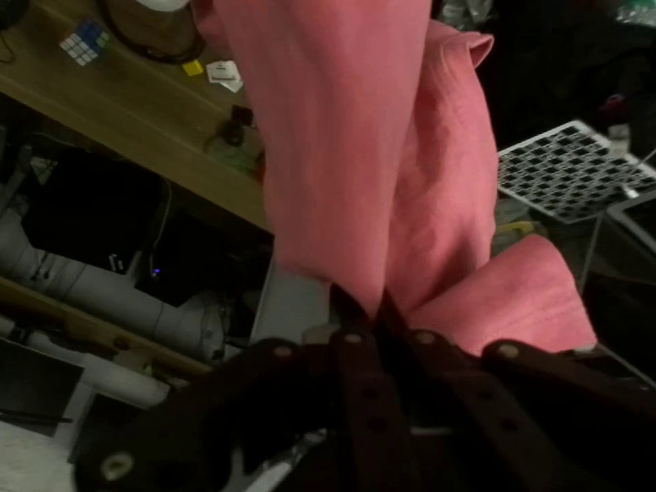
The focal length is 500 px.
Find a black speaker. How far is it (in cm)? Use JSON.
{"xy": [90, 214], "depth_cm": 236.8}
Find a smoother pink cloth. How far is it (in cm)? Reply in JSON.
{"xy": [357, 70], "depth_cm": 14.3}
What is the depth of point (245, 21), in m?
0.153
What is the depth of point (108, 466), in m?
0.085
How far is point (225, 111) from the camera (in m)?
1.061
